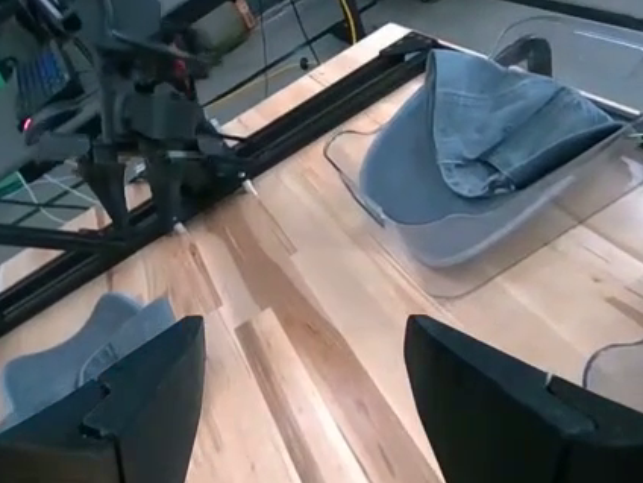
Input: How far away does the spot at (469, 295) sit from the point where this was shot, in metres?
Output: 0.433 metres
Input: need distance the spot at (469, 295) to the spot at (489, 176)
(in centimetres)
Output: 13.0 centimetres
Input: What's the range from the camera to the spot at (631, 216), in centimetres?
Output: 43.5 centimetres
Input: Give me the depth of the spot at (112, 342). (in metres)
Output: 0.500 metres
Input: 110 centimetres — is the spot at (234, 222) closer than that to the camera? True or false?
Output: true
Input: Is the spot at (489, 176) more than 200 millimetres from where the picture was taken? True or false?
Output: true
